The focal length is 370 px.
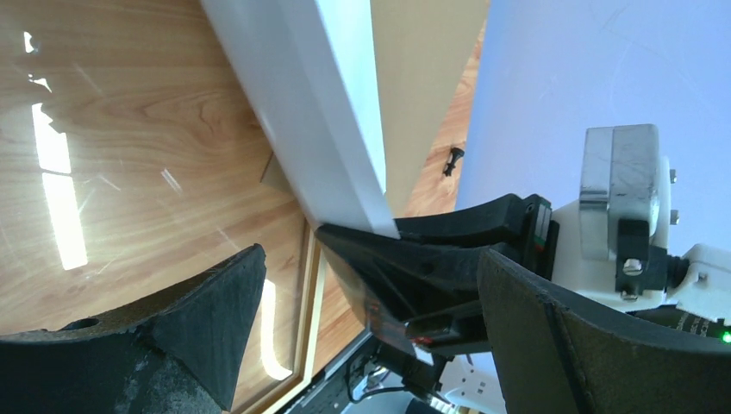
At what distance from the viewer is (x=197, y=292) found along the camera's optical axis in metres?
0.09

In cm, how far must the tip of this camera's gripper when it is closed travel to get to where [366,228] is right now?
7.2

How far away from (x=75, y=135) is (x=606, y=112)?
739 millimetres

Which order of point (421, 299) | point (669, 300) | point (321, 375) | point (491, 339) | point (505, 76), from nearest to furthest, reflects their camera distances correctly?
point (491, 339)
point (669, 300)
point (421, 299)
point (321, 375)
point (505, 76)

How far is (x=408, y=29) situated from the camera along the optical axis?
44.1 centimetres

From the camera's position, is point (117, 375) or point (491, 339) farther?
point (491, 339)

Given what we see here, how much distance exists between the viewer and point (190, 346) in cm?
8.8

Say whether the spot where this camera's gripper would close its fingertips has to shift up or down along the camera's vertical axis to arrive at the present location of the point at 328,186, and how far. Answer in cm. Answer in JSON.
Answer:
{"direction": "up", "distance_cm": 3.1}

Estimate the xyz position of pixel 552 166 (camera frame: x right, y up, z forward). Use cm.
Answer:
(35.0, 8.5, 71.8)

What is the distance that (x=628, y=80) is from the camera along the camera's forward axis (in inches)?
24.41

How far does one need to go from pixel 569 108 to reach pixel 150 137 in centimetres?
68.0

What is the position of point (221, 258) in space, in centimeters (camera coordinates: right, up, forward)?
(-13.1, -4.1, 32.3)

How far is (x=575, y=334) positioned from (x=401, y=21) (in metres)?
0.42

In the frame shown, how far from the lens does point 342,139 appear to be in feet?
0.62

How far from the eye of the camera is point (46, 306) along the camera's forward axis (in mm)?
221

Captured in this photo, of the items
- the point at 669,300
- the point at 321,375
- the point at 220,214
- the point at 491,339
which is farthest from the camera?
the point at 321,375

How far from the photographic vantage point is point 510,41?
2.276ft

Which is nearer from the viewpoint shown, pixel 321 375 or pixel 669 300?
pixel 669 300

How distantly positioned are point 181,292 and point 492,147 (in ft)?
2.46

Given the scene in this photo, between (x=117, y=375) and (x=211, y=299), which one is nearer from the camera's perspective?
(x=117, y=375)

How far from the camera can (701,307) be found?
162 millimetres

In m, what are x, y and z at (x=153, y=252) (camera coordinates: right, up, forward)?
(-0.159, -0.030, 0.269)

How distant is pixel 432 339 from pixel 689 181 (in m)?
0.65

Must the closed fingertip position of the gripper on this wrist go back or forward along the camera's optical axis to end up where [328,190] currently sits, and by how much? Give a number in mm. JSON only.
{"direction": "forward", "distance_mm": 63}

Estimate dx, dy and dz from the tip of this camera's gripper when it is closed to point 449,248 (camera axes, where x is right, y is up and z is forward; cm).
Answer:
(4.1, -0.2, 4.0)

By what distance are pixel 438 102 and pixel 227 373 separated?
52.9 cm

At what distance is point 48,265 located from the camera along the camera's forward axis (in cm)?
21.6
